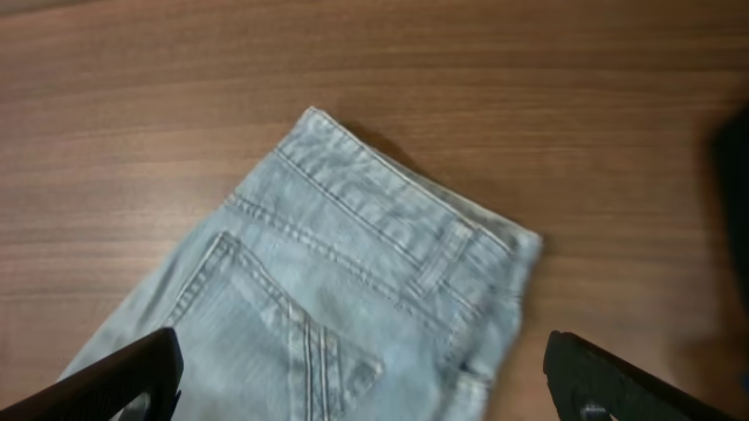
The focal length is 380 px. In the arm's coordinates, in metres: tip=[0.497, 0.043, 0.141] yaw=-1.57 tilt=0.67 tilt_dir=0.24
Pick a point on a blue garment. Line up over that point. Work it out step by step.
Blue garment: at (334, 292)
Going straight down, the gripper lands at: (411, 318)
Error right in the picture ≈ -0.047 m
Error up in the picture ≈ 0.013 m
Picture right, in the arm's axes = (cos(yaw), sin(yaw)) = (cos(-1.57), sin(-1.57)) = (0.001, -1.000)
Picture up, in the arm's axes = (-sin(yaw), cos(yaw)) = (1.000, 0.001)
Move = error right · picture right + error up · picture up = -0.047 · (0.001, -1.000) + 0.013 · (1.000, 0.001) = (0.013, 0.047) m
Target = tip + move = (0.497, 0.043) + (0.013, 0.047) = (0.510, 0.090) m
Distance to move = √(0.013² + 0.047²) = 0.049 m
Already lined up (within 0.02 m)? 0.049 ≥ 0.02, so no
